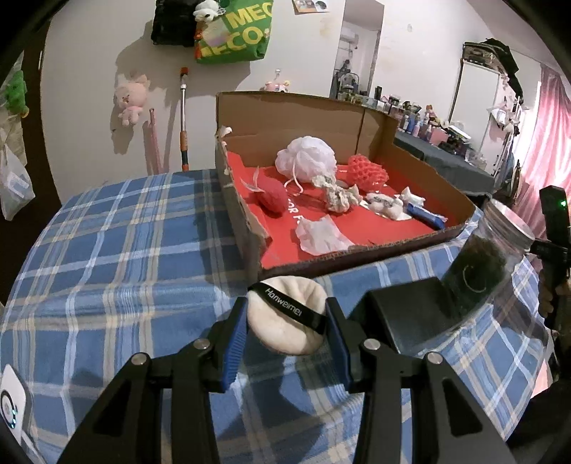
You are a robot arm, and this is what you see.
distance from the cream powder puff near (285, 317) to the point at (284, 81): 1222 mm
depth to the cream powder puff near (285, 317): 110 mm
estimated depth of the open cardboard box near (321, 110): 335 mm
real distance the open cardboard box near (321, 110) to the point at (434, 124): 1528 mm
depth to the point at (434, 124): 1183 mm
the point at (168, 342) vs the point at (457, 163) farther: the point at (457, 163)
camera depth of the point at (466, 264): 143 mm
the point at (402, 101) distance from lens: 1166 mm
